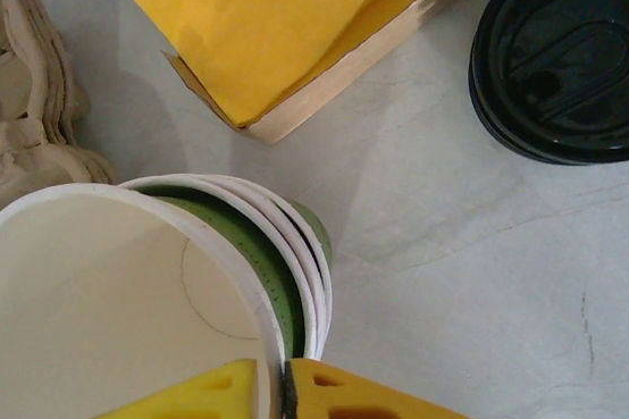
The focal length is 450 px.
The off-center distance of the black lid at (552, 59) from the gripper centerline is 11.9 cm right.
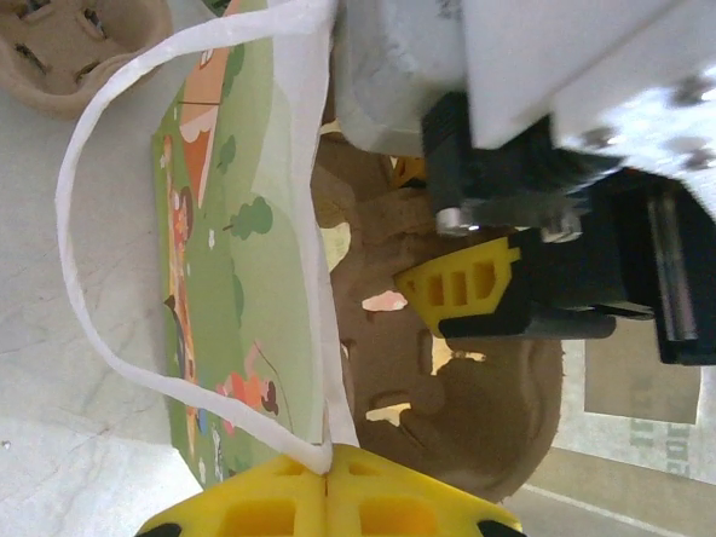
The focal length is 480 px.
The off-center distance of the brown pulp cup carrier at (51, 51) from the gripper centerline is 16.6 cm left.
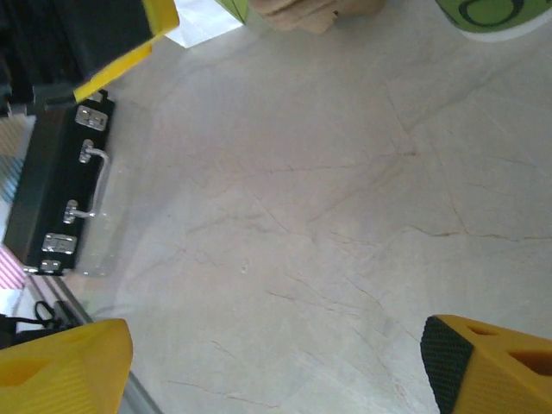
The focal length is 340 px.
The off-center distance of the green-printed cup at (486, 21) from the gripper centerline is 10.8 cm right.
